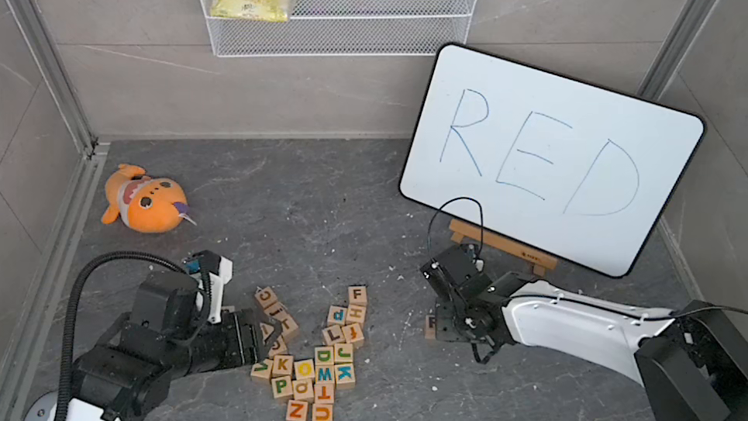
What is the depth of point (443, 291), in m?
0.76
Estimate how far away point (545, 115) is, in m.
0.92
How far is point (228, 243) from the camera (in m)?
1.07
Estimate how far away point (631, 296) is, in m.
0.99
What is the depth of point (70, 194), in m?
1.21
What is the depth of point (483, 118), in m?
0.95
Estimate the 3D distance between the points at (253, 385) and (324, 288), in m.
0.21
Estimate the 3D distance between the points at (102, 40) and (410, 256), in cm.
71.8
